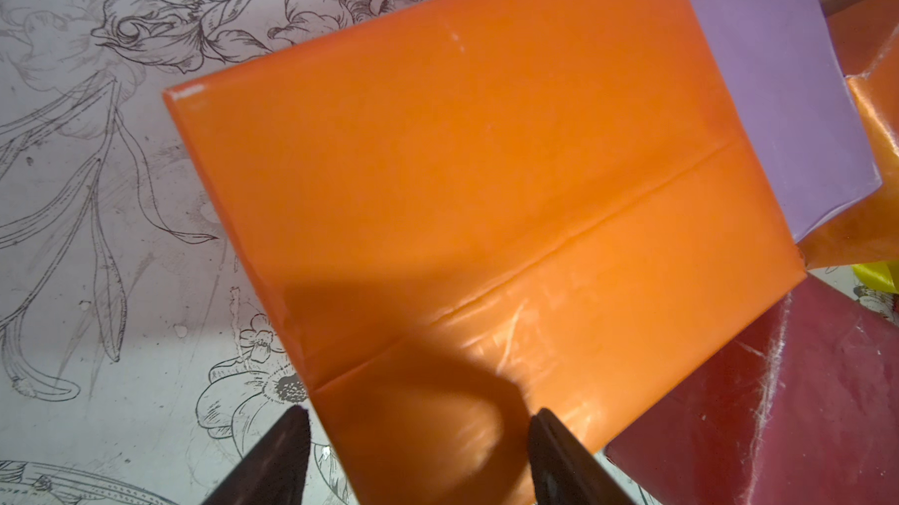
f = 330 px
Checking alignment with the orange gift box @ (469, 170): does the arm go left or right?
right
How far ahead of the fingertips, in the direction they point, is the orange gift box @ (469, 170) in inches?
1.2
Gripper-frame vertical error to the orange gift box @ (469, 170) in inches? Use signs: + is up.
2.4
